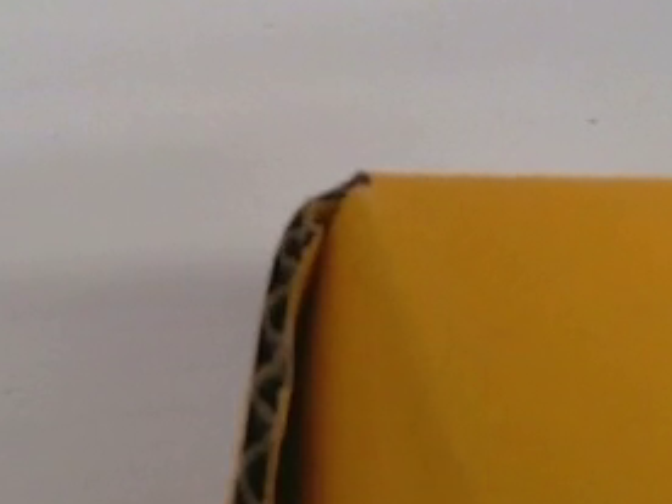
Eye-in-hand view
Camera-wise, the surface at [639, 52] or the surface at [178, 174], which is closer?

The surface at [178, 174].

In this picture, how far from the camera is the surface at [607, 144] (millimeters)?

237 millimeters.

Need depth of the surface at [407, 159] from the camera. Give it in millimeters.

219 millimeters.

Along the viewing direction, how far away is the surface at [636, 118] (millimeters)?

246 millimeters.

Which of these is closer to the viewer: the surface at [142, 15] or the surface at [230, 334]?

The surface at [230, 334].

